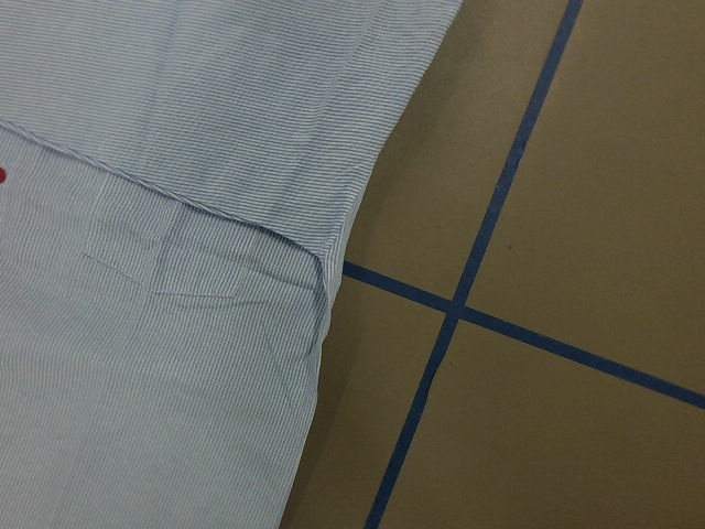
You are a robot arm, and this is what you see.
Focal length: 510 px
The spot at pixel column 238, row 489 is 0 mm above the work surface.
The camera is 369 mm above the work surface.
